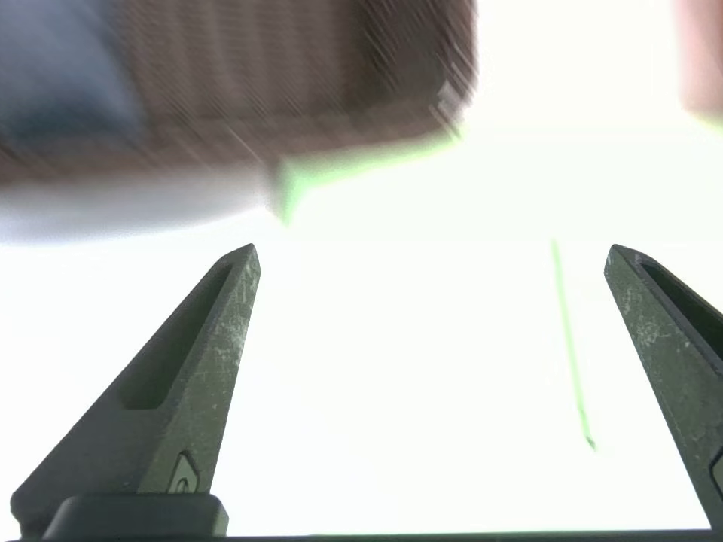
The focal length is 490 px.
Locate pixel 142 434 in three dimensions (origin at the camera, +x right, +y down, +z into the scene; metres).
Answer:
(-0.031, 0.023, 0.071)

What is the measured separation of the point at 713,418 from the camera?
77mm

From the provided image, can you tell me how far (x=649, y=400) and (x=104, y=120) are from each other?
37.1 centimetres

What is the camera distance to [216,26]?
0.295m

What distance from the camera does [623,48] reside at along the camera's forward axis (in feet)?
1.090

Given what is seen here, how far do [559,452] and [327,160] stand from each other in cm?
24.7

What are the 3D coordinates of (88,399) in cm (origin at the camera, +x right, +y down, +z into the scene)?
(-15.8, 7.5, 29.1)

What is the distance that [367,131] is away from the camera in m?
0.212

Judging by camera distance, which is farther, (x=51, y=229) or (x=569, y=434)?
(x=569, y=434)

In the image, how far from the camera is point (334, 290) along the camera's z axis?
0.304 meters

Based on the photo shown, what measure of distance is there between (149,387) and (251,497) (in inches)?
9.80

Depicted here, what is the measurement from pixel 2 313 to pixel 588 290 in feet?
1.179

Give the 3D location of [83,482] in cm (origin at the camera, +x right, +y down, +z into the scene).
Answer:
(-3.6, 2.7, 6.4)

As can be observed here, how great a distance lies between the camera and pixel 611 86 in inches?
12.98

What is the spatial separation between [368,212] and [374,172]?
2.6cm

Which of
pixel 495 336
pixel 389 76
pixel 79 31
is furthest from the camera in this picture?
pixel 495 336

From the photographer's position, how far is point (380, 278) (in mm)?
307

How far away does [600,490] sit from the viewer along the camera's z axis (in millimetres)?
318

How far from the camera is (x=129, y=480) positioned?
0.212ft

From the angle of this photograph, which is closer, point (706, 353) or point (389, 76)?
point (706, 353)

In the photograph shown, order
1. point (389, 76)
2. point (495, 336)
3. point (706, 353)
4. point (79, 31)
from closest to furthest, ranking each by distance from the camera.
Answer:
point (706, 353)
point (79, 31)
point (389, 76)
point (495, 336)

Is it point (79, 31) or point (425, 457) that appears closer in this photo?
point (79, 31)

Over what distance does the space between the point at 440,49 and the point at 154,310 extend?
0.216 meters
